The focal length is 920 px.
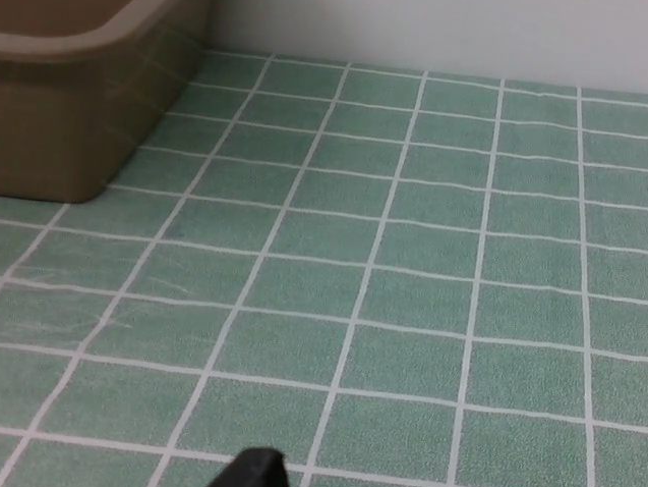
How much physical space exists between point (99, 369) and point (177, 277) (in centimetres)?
6.0

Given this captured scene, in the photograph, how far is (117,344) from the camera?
362mm

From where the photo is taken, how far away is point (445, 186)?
462 mm

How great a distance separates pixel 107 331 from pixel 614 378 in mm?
196

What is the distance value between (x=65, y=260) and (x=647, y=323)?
24.6cm

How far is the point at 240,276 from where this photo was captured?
39.8 cm

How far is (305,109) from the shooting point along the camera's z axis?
53.0cm

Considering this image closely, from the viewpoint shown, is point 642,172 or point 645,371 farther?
point 642,172

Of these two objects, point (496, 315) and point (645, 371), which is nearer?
point (645, 371)

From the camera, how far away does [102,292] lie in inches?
15.27

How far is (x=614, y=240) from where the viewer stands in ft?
1.386

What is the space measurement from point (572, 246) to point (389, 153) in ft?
0.387

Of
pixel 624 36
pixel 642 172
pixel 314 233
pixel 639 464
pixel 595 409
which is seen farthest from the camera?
pixel 624 36

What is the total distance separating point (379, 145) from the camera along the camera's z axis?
496 mm

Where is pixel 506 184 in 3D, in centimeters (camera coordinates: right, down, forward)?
(9.3, -3.0, 46.5)

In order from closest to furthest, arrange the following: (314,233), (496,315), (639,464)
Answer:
(639,464)
(496,315)
(314,233)

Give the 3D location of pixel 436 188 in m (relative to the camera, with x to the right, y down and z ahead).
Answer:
(0.056, -0.027, 0.460)

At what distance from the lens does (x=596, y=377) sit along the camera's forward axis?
1.129 ft

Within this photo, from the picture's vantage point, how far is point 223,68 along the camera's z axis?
22.51 inches

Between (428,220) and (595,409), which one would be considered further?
(428,220)

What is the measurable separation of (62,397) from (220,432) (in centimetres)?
5.9

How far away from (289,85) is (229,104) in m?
0.042

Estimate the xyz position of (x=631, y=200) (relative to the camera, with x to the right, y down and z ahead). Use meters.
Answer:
(0.155, -0.022, 0.453)
